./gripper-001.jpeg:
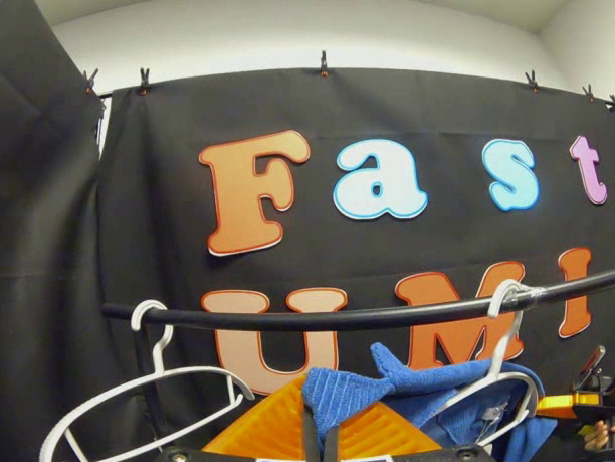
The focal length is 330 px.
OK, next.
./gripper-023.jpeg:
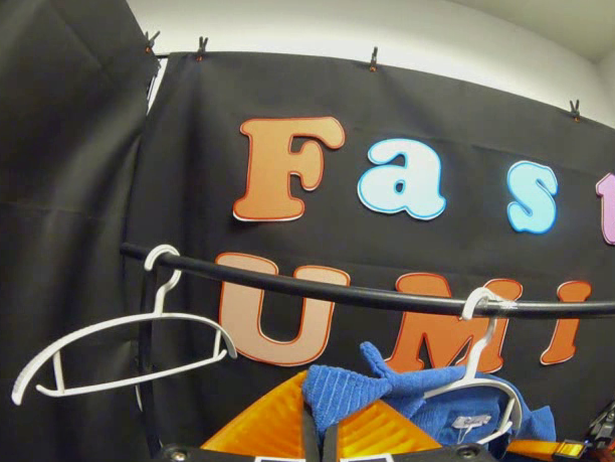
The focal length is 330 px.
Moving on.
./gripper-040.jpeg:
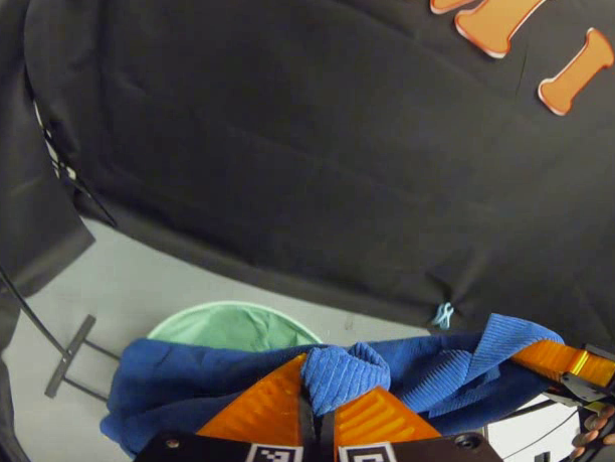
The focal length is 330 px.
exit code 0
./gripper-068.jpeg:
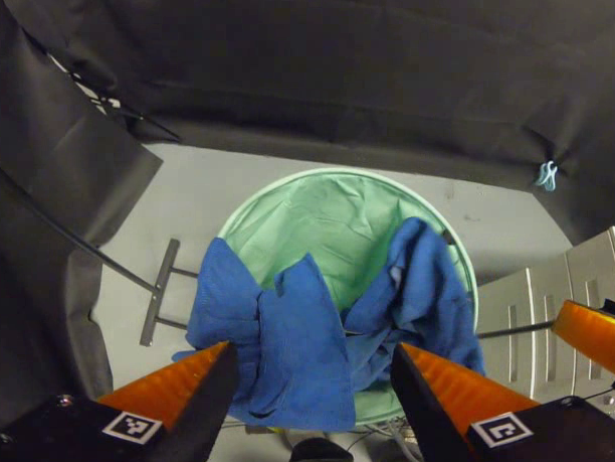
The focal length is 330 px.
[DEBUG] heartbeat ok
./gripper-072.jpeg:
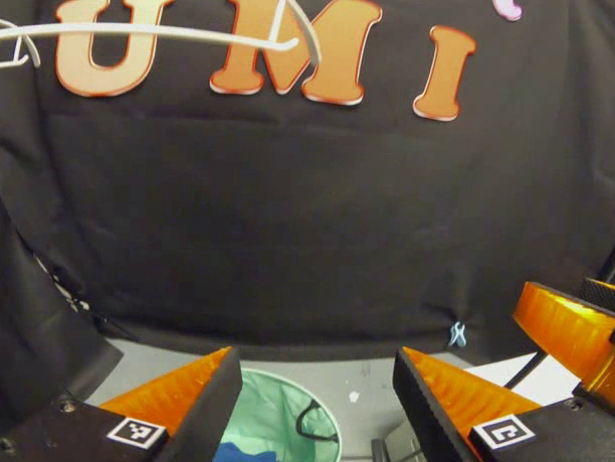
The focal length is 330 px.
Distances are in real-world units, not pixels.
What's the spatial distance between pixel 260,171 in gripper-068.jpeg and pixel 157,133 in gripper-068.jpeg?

about 36.0 cm

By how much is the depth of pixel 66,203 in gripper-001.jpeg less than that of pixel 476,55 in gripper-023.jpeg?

60.8 cm

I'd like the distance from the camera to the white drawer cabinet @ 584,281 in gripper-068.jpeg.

about 41.5 cm

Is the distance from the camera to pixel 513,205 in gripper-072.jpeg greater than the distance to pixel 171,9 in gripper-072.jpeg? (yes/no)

yes

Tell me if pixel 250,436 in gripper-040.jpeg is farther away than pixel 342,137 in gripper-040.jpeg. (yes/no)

no

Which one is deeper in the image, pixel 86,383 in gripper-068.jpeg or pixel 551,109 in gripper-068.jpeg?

pixel 551,109 in gripper-068.jpeg

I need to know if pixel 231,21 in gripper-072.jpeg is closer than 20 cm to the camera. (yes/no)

no

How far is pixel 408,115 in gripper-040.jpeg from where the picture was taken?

about 51.8 cm

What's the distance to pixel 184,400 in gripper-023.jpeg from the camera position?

about 72.2 cm

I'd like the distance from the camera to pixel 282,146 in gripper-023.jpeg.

about 74.5 cm

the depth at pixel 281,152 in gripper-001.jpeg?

about 72.0 cm

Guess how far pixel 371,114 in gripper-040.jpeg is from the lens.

about 52.8 cm

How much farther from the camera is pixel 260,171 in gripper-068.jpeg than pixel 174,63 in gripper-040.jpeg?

51.1 cm

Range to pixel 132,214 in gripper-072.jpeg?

about 72.7 cm

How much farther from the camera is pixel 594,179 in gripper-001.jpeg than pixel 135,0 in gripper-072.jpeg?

29.3 cm

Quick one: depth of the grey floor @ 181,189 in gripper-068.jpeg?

about 89.3 cm

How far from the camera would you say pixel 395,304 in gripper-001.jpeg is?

about 65.7 cm

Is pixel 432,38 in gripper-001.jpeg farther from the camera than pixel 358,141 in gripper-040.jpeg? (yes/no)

yes

